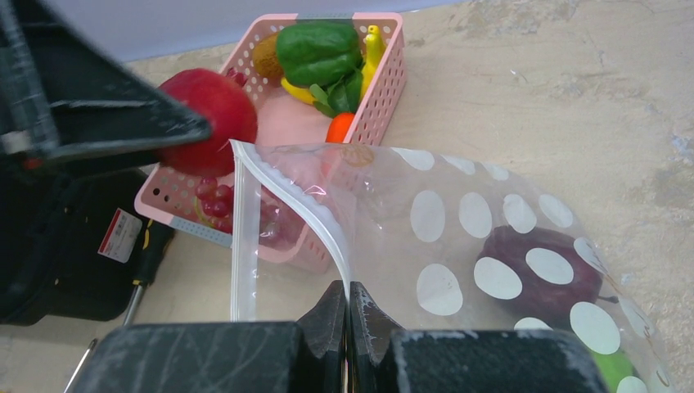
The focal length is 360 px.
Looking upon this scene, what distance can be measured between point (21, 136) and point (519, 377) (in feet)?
0.711

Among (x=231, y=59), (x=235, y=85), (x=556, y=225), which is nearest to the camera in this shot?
(x=235, y=85)

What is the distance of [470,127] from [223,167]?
0.882ft

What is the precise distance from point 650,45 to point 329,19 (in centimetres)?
34.9

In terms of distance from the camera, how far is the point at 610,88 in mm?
362

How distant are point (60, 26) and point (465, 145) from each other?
0.338 metres

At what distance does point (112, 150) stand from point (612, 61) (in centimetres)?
46.3

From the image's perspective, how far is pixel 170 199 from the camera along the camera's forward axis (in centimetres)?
40.1

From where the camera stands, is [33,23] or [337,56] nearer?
[33,23]

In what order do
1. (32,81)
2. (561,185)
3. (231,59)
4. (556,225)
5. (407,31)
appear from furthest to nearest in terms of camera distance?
(407,31), (231,59), (561,185), (556,225), (32,81)

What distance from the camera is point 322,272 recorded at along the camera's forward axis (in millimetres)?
353

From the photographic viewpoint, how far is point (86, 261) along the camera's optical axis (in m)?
0.361

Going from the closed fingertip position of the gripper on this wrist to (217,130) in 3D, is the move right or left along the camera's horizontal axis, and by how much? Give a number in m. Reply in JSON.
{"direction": "left", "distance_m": 0.085}

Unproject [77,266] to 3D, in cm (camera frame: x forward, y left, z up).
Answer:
(34.9, 27.4, -6.5)

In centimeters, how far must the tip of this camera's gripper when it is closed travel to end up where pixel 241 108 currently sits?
15.6

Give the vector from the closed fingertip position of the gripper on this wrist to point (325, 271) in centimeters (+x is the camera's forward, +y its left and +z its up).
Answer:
(20.9, 2.6, -3.4)

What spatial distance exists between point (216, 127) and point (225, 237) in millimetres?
118

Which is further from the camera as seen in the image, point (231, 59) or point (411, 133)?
point (231, 59)

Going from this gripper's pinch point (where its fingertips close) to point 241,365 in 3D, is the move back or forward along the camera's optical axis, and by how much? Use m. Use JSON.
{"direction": "back", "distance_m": 0.115}

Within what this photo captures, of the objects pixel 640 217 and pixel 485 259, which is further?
pixel 640 217

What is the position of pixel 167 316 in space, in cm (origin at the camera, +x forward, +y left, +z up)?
(39.3, 20.7, -12.9)

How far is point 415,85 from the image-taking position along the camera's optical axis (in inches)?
17.38

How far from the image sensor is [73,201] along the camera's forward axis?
345mm

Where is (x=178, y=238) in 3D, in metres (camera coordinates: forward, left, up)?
(0.441, 0.218, -0.047)

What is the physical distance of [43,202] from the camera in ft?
1.084

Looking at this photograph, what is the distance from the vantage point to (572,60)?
39.1 cm

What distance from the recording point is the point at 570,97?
1.220 ft
